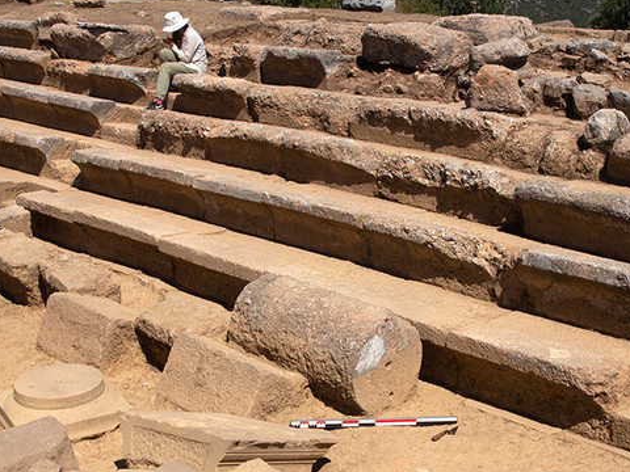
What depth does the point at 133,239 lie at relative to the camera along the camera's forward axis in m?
5.89

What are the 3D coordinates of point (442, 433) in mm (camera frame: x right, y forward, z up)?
(649, 3831, -1000)

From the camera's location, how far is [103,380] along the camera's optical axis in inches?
174

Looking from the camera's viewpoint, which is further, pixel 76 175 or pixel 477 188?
pixel 76 175

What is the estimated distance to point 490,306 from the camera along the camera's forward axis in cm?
441

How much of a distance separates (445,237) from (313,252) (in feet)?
3.82

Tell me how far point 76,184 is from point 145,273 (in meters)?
1.86

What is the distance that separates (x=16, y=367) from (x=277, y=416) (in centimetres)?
197

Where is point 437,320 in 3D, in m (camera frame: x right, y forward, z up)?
(0.68, 4.15, -0.47)

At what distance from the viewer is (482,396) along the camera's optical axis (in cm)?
405

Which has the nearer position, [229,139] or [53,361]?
[53,361]

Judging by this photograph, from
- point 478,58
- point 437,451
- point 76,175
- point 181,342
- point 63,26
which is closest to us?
point 437,451

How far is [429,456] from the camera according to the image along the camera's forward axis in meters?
3.66

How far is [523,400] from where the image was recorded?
12.7ft

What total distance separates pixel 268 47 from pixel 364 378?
14.1ft

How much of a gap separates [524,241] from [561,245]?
0.22 meters

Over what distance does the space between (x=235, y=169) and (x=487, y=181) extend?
2.43m

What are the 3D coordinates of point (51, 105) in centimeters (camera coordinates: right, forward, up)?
(-289, 847, 144)

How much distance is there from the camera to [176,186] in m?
6.23

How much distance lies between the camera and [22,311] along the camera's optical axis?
5.78 metres

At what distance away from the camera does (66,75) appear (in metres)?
8.91

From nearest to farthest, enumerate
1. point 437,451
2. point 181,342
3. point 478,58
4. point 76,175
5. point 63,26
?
1. point 437,451
2. point 181,342
3. point 478,58
4. point 76,175
5. point 63,26
